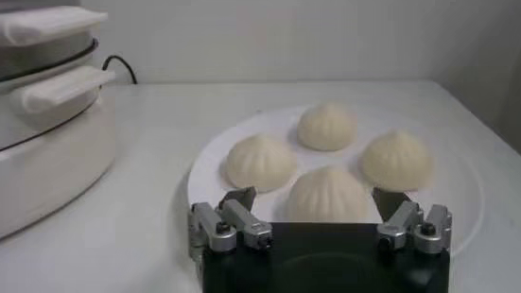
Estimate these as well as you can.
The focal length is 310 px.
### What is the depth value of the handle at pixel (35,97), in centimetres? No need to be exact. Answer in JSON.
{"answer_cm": 26}

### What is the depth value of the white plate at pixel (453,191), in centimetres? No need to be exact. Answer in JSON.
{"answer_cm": 33}

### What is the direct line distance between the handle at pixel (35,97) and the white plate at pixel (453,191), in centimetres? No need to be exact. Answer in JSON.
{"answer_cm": 41}

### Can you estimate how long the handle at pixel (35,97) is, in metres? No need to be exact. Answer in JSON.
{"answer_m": 0.10}

